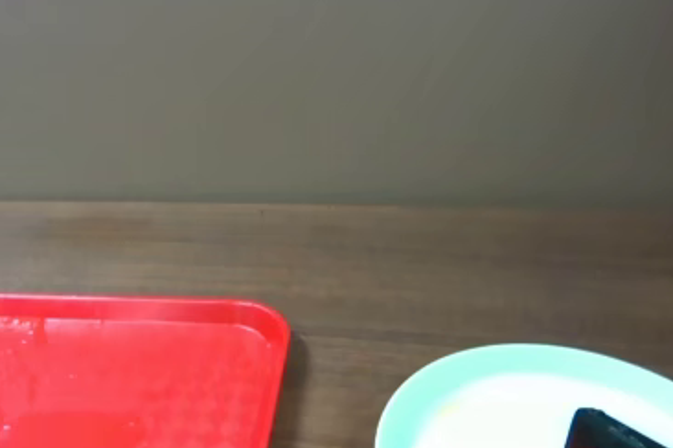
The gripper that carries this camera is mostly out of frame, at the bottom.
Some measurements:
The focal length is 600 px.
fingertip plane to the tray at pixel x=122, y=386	9.2 inches.
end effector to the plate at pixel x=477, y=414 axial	7.4 inches.
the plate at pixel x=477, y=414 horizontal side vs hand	Right.
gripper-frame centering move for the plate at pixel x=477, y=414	Right 4.4 inches / down 6.7 inches.
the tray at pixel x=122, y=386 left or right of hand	Left.
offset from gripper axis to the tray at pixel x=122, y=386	Left 4.1 inches / down 7.5 inches.
